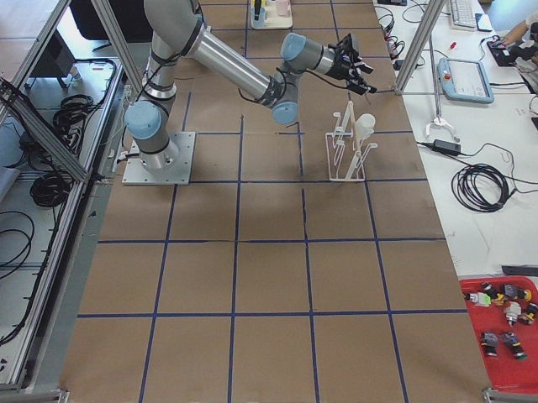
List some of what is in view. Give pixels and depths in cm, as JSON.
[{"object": "black power adapter", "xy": [445, 146], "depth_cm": 132.8}, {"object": "blue teach pendant", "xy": [457, 79], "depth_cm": 151.9}, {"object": "white keyboard", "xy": [463, 18], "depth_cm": 176.4}, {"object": "red parts tray", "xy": [503, 309], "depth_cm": 99.9}, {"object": "coiled black cable", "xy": [464, 187], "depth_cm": 124.1}, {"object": "cream serving tray", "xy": [274, 20], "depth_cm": 168.7}]
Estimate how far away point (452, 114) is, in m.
1.446
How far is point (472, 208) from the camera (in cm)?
119.7
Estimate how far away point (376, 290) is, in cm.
97.6
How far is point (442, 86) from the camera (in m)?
1.495
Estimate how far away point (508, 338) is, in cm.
93.9
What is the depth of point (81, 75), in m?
2.434
